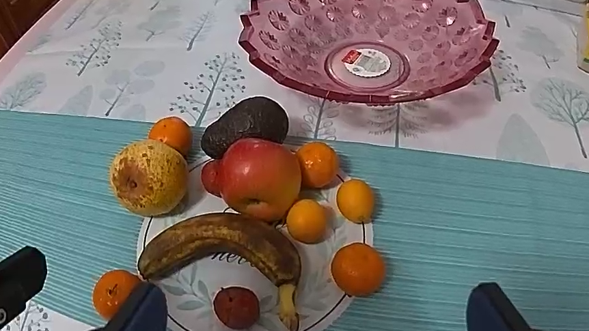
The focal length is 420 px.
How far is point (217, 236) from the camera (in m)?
0.316
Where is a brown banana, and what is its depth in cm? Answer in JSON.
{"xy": [223, 244], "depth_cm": 31.7}
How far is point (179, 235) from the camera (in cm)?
31.7
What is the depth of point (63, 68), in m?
0.524
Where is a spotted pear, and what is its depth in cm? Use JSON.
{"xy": [148, 177], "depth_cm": 32.5}
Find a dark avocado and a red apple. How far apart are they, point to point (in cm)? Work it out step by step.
Dark avocado: pixel (245, 125), depth ≈ 35.7 cm
Red apple: pixel (261, 177), depth ≈ 31.8 cm
Offset in the image plane ≈ 4.9 cm
Depth offset = 35.7 - 31.8 = 3.9 cm
Distance = √(offset in the image plane² + depth offset²) = √(4.9² + 3.9²) = 6.3 cm
